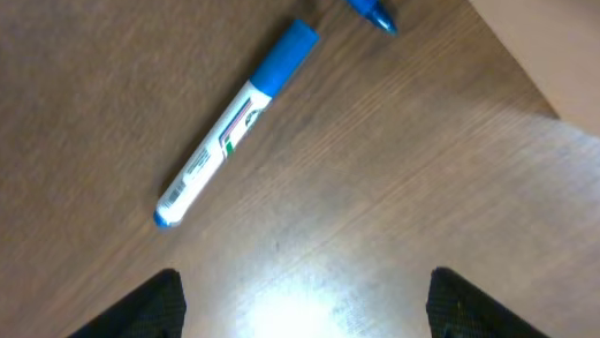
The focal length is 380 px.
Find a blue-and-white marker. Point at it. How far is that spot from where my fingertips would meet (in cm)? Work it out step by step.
Where the fingertips would meet: at (306, 287), depth: about 9.5 cm
Blue-and-white marker: at (295, 44), depth: about 17.7 cm
Ahead = object depth - fingertip depth = 17.7 - 9.5 = 8.2 cm
Right of the fingertips: about -0.6 cm
Down from the fingertips: about -8.6 cm
Distance = sqrt(ahead^2 + right^2 + down^2) = sqrt(8.2^2 + (-0.6)^2 + (-8.6)^2) = 11.9 cm
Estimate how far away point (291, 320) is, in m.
0.25
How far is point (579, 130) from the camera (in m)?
0.20
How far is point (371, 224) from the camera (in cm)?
22.4
